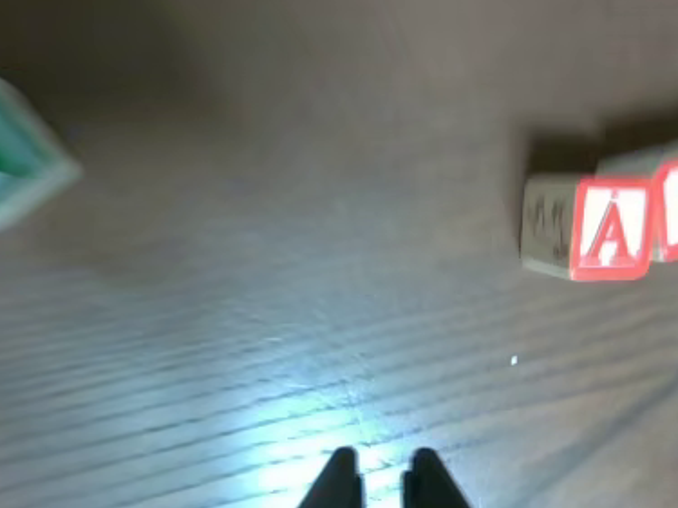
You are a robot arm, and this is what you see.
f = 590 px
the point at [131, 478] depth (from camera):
18 centimeters.
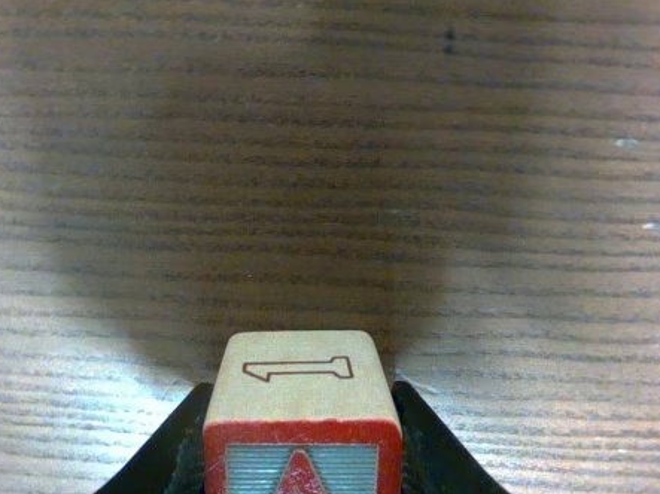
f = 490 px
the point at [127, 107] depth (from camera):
8 centimeters.
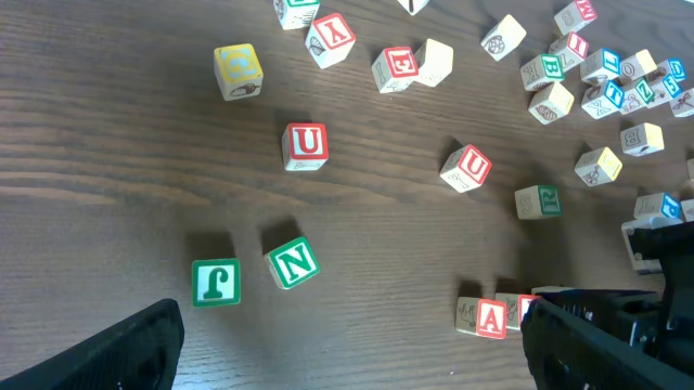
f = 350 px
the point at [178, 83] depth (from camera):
28 centimeters.
